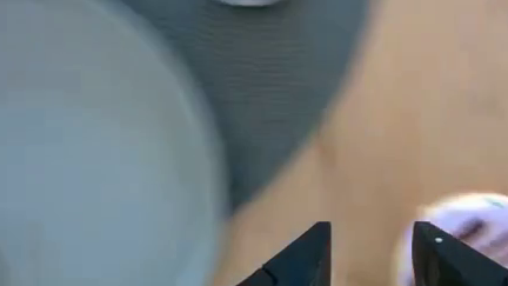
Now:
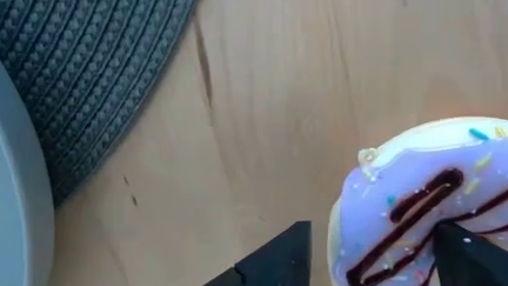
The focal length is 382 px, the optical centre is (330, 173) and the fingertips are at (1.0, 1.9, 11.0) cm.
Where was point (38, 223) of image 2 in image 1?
[222, 233]
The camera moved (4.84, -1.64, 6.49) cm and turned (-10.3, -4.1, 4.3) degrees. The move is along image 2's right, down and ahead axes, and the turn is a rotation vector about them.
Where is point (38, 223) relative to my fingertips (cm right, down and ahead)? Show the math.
In image 1: (222, 233)
Lens distortion: small
Corrected for the turn = (222, 233) rotated by (10.3, 4.1, -4.3) degrees = (254, 170)
Shift in x = 254 - 38 = 216 px
Pixels from centre = 254 - 330 = -76 px
Depth = (focal length · move right - pixels from centre · move ahead) / shift = (382 · 4.84 - (-76) · 6.49) / 216 = (1848.88 - (-493.24)) / 216 = 2342.12 / 216 = 10.8 cm
Right of the camera = (x - centre x) · depth / focal length = (38 - 330) · 10.8 / 382 = -8.3 cm
Down from the camera = (y - centre y) · depth / focal length = (223 - 173) · 10.8 / 382 = 1.4 cm
From the fingertips = (right, down, depth) - fingertips = (-8.3, 1.4, 10.8) - (1.0, 1.9, 11.0) = (-9.3, -0.5, -0.2) cm
Is that point where the fingertips would close? no
